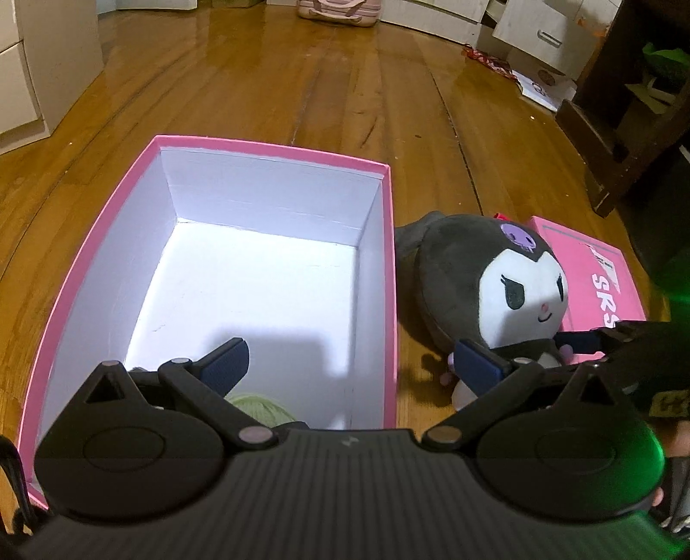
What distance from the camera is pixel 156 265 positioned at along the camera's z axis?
0.264 meters

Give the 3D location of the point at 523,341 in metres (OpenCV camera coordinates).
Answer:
(0.123, 0.049, 0.200)

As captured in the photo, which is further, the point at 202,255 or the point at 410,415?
the point at 202,255

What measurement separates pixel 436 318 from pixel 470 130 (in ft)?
1.526

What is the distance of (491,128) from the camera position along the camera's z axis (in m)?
0.568

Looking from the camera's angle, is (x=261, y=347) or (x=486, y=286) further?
(x=261, y=347)

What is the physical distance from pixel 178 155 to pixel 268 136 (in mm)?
190

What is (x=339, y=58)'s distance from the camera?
2.012 feet

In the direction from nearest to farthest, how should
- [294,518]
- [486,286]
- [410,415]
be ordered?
1. [294,518]
2. [486,286]
3. [410,415]

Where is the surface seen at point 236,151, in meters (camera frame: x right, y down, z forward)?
(-0.088, -0.095, 0.232)

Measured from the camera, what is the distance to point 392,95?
54.5 centimetres

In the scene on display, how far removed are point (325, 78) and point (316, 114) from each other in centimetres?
15.1

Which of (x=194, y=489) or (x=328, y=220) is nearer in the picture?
(x=194, y=489)

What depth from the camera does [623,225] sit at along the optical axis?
0.506 meters

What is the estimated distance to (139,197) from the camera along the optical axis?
21.7cm

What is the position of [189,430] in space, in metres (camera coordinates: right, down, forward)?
(-0.035, 0.035, 0.058)

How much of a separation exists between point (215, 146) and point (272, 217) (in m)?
0.088

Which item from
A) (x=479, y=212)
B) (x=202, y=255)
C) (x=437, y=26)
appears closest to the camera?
(x=202, y=255)

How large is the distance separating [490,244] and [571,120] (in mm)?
803

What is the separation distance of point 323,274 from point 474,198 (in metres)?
0.254

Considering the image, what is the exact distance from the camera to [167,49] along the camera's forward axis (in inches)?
21.49

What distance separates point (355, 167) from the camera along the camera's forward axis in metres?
0.238

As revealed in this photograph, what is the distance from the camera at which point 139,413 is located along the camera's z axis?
0.198ft
